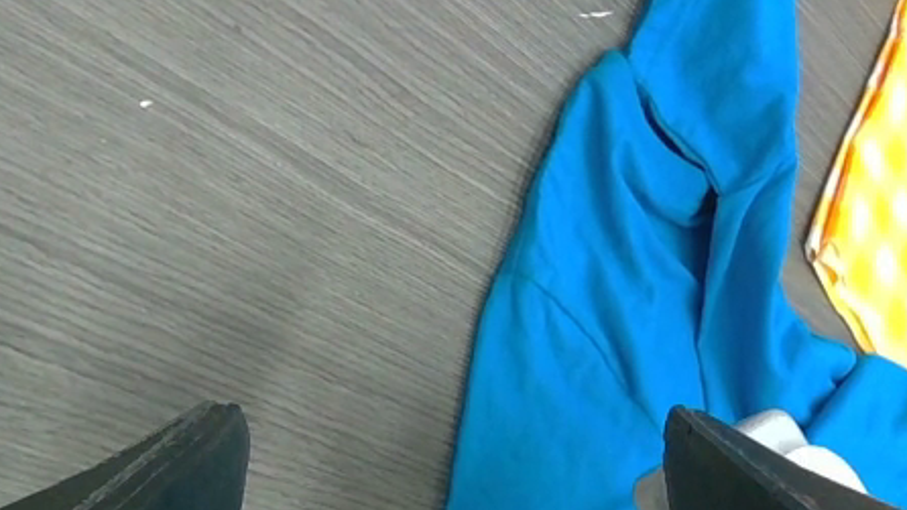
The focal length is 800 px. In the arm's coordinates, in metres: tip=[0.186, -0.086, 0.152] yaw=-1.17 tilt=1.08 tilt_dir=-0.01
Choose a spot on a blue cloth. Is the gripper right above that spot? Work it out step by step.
Blue cloth: at (635, 305)
Where the gripper would land: (196, 411)
Offset right in the image ≈ 0.194 m
Offset up in the image ≈ 0.045 m
Image right, in the arm's axes = (cos(yaw), sin(yaw)) = (cos(-1.17), sin(-1.17)) = (0.390, -0.921)
Image up, in the arm's axes = (-sin(yaw), cos(yaw)) = (0.921, 0.390)
Move = offset right * image right + offset up * image up = 0.194 * (0.390, -0.921) + 0.045 * (0.921, 0.390) = (0.117, -0.161) m
Target = tip + move = (0.186, -0.086) + (0.117, -0.161) = (0.303, -0.247) m
Length of the move = sqrt(0.117^2 + (-0.161)^2) = 0.199 m
Lined up (within 0.02 m)? 0.199 >= 0.02, so no
